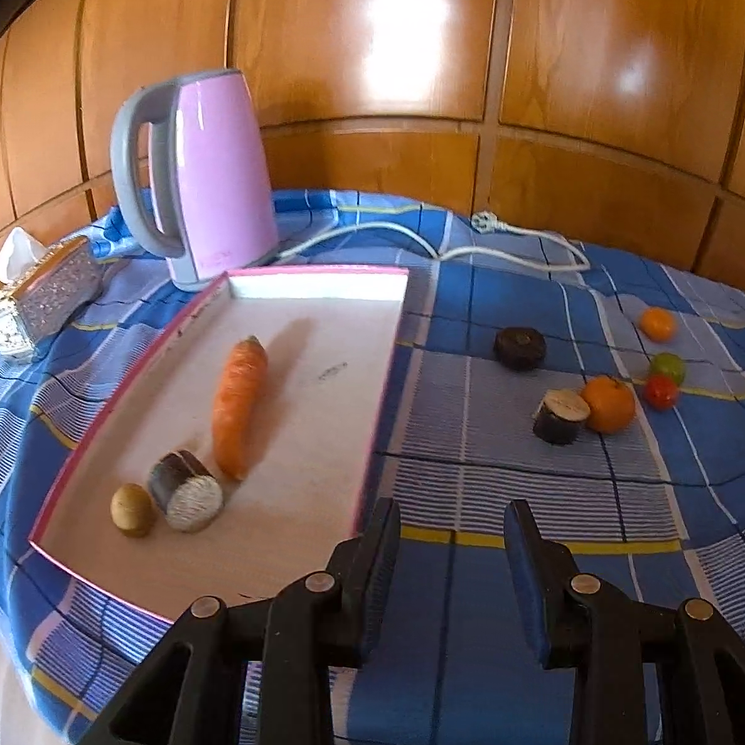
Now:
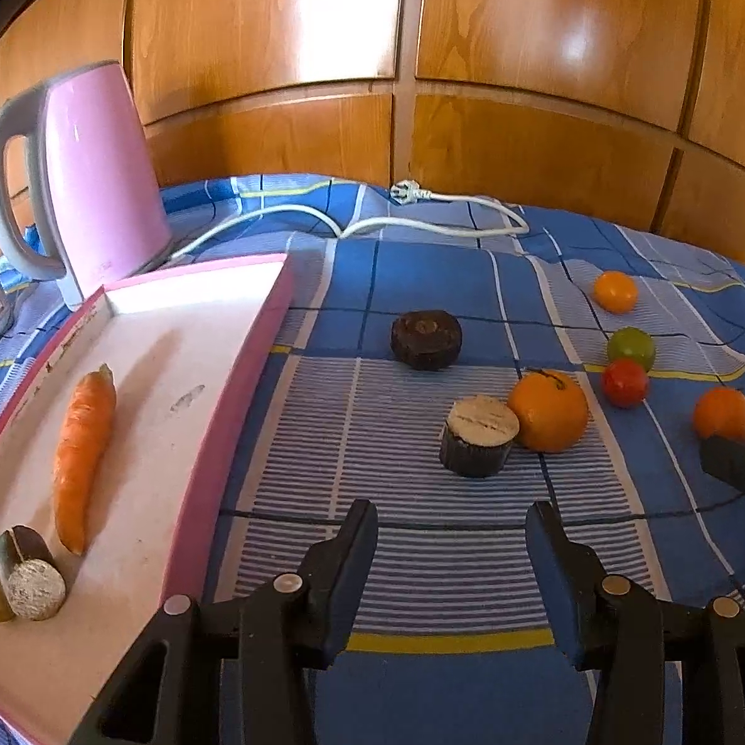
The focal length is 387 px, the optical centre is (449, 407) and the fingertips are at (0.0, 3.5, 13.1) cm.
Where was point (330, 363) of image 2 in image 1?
[447, 358]
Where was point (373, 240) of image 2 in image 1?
[467, 264]
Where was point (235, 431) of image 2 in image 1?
[386, 397]
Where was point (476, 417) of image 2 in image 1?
[563, 401]
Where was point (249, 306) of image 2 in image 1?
[379, 306]
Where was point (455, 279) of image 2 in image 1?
[535, 304]
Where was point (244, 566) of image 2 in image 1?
[397, 489]
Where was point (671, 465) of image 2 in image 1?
[692, 453]
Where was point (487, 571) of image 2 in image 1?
[568, 502]
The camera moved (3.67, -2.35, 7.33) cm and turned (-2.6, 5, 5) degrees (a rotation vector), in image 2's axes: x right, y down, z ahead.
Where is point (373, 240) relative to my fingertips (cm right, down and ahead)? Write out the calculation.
Match in image 1: (467, 264)
Lens distortion: too large to triangulate
Depth ≈ 28.8 cm
Right of the camera ≈ -6.2 cm
Down from the camera ≈ -13.6 cm
Offset = (right, down, depth) − fingertips = (-6.2, -13.6, 28.8) − (0.0, 3.5, 13.1) = (-6.2, -17.1, 15.7) cm
Is that point where the fingertips would close? no
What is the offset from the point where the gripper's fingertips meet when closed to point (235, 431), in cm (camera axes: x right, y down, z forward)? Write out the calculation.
Match in image 1: (386, 397)
Lens distortion: too large to triangulate
Depth ≈ 15.4 cm
Right of the camera ≈ -9.6 cm
Down from the camera ≈ 1.1 cm
Offset = (right, down, depth) − fingertips = (-9.6, 1.1, 15.4) − (0.0, 3.5, 13.1) = (-9.6, -2.4, 2.3) cm
Is that point where the fingertips would close? no
